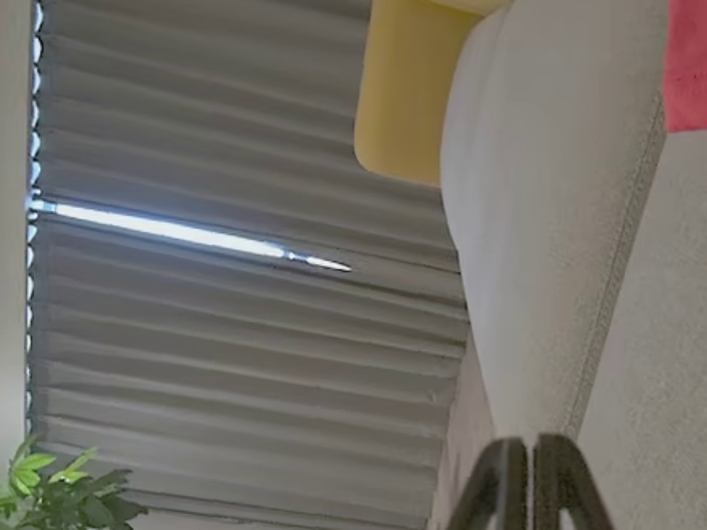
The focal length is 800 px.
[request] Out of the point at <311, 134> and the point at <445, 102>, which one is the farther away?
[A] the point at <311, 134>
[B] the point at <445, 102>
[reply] A
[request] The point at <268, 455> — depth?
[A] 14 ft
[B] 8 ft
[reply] A
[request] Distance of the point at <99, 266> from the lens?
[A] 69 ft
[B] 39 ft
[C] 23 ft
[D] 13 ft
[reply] D
